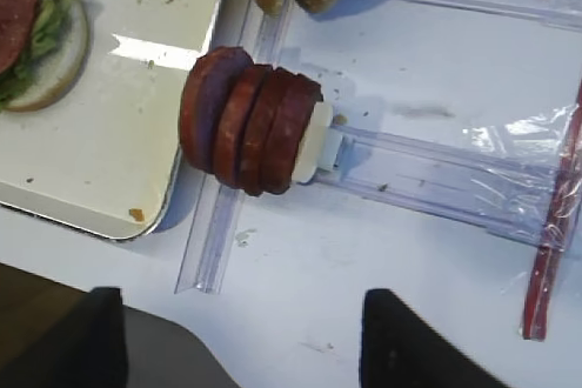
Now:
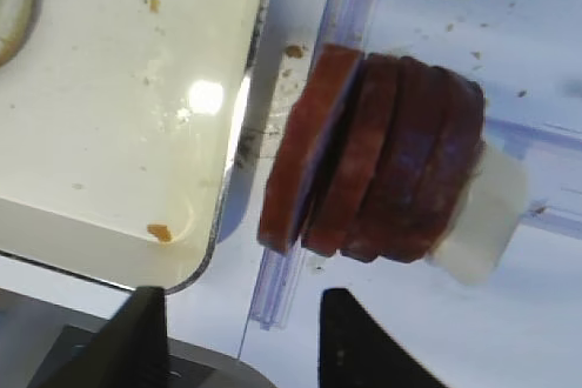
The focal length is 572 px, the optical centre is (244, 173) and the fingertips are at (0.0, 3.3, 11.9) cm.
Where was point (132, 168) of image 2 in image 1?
[123, 168]
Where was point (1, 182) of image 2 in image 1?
[37, 181]
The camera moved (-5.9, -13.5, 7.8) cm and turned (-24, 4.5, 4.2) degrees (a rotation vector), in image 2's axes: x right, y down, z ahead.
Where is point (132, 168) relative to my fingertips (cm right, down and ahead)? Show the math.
Match in image 1: (123, 168)
Lens distortion: small
With the camera's turn undone = (123, 168) rotated by (24, -4.5, -4.2) degrees = (51, -78)
Parallax in y = -78 - 168 = -246 px
Pixels from centre = -78 - 173 = -251 px
Depth = (focal length * move down - pixels from centre * move ahead) / parallax = (572 * (-13.5) - (-251) * 7.8) / (-246) = (-7722 - (-1957.8)) / (-246) = -5764.2 / (-246) = 23.4 cm
Right of the camera = (x - centre x) * depth / focal length = (132 - 244) * 23.4 / 572 = -4.6 cm
Down from the camera = (y - centre y) * depth / focal length = (168 - 173) * 23.4 / 572 = -0.2 cm
From the fingertips = (right, down, depth) - fingertips = (-4.6, -0.2, 23.4) - (0.0, 3.3, 11.9) = (-4.6, -3.5, 11.5) cm
If I closed now, would that point be between the fingertips? no
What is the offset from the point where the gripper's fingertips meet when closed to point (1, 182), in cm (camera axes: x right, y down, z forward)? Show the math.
Match in image 1: (37, 181)
Lens distortion: small
With the camera's turn undone = (37, 181) rotated by (24, -4.5, -4.2) degrees = (-44, -57)
Parallax in y = -57 - 182 = -239 px
Pixels from centre = -57 - 173 = -230 px
Depth = (focal length * move down - pixels from centre * move ahead) / parallax = (572 * (-13.5) - (-230) * 7.8) / (-239) = (-7722 - (-1794)) / (-239) = -5928 / (-239) = 24.8 cm
Right of the camera = (x - centre x) * depth / focal length = (1 - 244) * 24.8 / 572 = -10.5 cm
Down from the camera = (y - centre y) * depth / focal length = (182 - 173) * 24.8 / 572 = 0.4 cm
From the fingertips = (right, down, depth) - fingertips = (-10.5, 0.4, 24.8) - (0.0, 3.3, 11.9) = (-10.5, -2.9, 12.9) cm
If I closed now, would that point be between the fingertips? no
